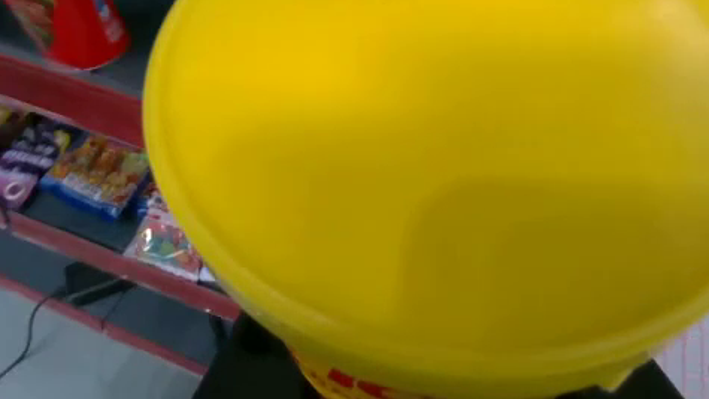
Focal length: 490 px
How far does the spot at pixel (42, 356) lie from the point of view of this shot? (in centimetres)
120.3 cm, roughly.

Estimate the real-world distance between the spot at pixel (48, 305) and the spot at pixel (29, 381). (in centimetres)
My estimate is 18.1 cm.

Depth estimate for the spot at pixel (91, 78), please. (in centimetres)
39.0 cm.

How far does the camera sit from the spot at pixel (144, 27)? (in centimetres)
Estimated at 42.5 cm.

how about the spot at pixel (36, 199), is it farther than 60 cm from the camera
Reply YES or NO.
YES.

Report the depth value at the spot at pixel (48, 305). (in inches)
I'd say 47.4 in.

